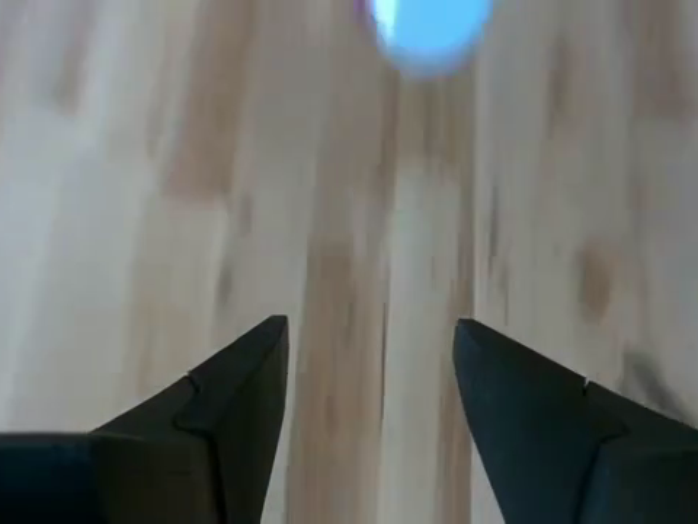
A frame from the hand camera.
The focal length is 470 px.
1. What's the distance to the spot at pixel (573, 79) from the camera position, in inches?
About 11.1 in.
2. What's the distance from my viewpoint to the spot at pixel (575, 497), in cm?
6.4 cm, roughly.
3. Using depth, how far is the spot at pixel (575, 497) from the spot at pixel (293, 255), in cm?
About 19.2 cm, straight-line.
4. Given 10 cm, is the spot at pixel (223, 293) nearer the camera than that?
No.
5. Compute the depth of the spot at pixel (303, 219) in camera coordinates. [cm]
Approximately 24.8 cm.
